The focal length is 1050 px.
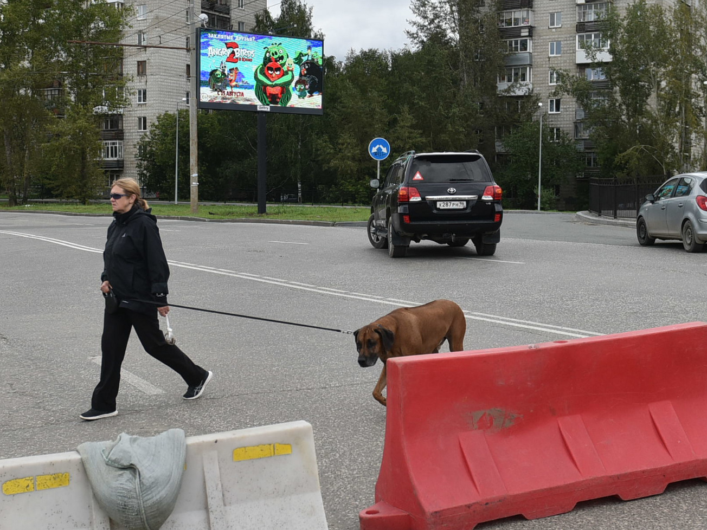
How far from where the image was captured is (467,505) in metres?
4.42

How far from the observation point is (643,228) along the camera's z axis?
22.4 meters

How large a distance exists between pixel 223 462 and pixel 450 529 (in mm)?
1178

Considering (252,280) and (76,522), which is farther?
(252,280)

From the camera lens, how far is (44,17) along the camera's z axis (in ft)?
207

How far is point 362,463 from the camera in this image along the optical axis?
5.47 m

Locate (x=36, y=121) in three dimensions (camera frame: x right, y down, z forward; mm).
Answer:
(-19388, -8764, 63557)

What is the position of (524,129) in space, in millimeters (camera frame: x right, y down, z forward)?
(12130, -9668, 74553)

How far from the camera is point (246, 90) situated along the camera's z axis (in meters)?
40.3

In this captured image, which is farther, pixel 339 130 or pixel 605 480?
pixel 339 130

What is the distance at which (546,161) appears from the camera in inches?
2941

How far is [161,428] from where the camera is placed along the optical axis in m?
6.34

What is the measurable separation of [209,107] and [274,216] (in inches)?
185

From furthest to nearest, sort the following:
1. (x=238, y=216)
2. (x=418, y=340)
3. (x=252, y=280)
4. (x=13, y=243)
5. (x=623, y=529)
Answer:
(x=238, y=216) > (x=13, y=243) > (x=252, y=280) > (x=418, y=340) > (x=623, y=529)

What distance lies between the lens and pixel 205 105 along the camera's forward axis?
3977 centimetres

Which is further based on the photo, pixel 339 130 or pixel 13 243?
pixel 339 130

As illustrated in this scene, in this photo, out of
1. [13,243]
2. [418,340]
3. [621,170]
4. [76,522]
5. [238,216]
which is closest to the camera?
[76,522]

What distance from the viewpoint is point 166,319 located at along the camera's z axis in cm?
750

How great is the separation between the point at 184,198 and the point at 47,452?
2768 inches

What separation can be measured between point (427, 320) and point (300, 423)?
2.95m

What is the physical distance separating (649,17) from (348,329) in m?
64.3

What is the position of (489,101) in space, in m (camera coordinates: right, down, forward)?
(9.88, -11.89, 76.15)

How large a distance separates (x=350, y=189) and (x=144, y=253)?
61.1 m
